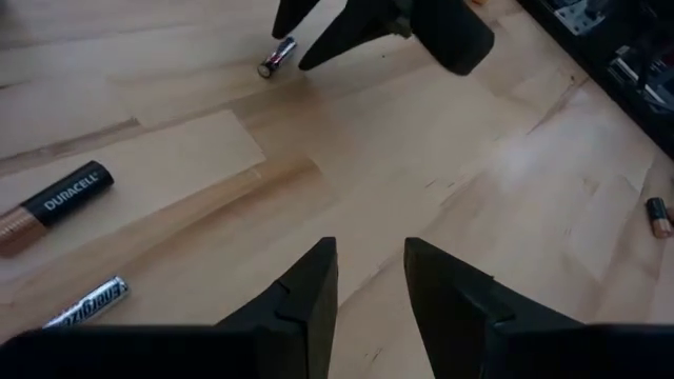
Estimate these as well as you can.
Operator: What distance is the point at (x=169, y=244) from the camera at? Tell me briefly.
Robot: About 16.2 centimeters from the camera.
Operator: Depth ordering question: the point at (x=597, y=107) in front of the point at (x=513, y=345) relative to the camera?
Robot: no
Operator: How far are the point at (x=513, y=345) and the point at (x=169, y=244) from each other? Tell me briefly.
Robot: They're about 15.4 centimeters apart.
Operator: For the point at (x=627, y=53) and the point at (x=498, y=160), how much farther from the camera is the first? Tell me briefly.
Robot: Depth difference is 17.9 centimeters.
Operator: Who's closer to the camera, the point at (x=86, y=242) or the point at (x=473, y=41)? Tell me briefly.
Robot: It's the point at (x=86, y=242).
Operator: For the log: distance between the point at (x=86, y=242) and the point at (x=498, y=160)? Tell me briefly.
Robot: Around 30.3 centimeters, point to point.
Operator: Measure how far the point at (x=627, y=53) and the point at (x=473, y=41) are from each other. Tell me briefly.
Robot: It comes to 48.0 centimeters.
